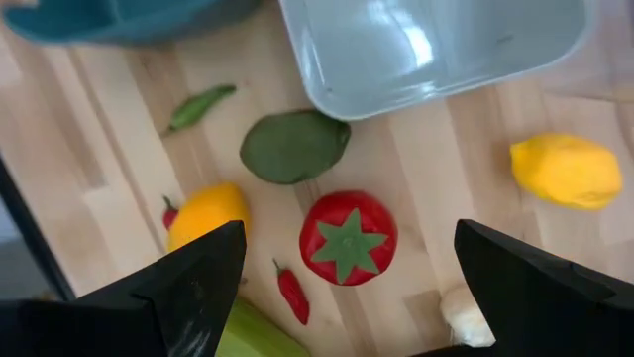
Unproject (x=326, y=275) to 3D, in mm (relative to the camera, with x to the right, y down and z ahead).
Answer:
(4, 63, 212)

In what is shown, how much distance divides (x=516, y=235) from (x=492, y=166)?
6.0 cm

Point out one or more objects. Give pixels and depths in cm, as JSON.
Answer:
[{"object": "grey-blue basket", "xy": [426, 50], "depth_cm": 22.4}, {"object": "lemon", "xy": [566, 171], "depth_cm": 20.2}, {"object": "green leaf vegetable", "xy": [295, 147], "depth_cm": 20.6}, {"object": "chili", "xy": [292, 292], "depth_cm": 26.5}, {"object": "red tomato", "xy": [348, 238], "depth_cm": 20.1}]

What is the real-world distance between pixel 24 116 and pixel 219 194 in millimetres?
186

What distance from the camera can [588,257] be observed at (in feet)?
0.81

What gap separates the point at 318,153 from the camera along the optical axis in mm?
207

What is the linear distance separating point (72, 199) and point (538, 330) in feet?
1.09

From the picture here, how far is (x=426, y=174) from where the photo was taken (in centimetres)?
24.5

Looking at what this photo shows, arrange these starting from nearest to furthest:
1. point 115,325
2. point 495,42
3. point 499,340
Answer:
point 115,325, point 499,340, point 495,42

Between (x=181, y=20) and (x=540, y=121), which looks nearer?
(x=181, y=20)

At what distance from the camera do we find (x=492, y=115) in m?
0.23

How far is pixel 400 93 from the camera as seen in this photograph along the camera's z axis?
9.10 inches

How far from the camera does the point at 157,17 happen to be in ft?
0.54

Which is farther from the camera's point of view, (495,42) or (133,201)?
(133,201)

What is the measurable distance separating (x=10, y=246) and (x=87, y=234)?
7.9 centimetres

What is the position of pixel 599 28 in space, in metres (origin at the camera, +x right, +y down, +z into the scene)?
(0.186, -0.101, 0.214)

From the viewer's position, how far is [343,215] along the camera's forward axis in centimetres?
19.9

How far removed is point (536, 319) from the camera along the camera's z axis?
0.237 ft
